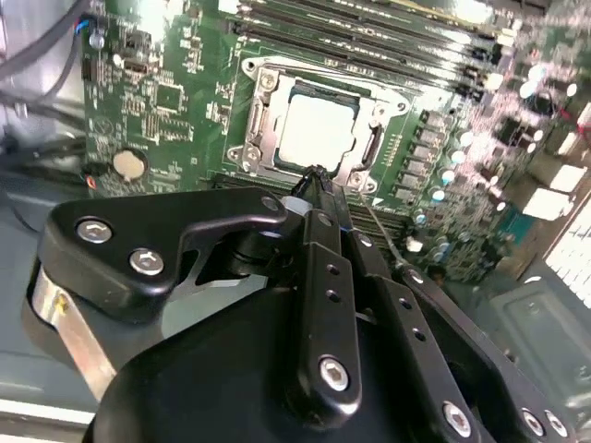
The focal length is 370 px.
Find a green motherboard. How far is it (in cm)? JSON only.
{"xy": [426, 103], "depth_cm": 22.4}
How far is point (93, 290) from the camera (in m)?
0.070
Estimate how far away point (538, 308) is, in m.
0.215
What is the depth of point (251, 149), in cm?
23.3
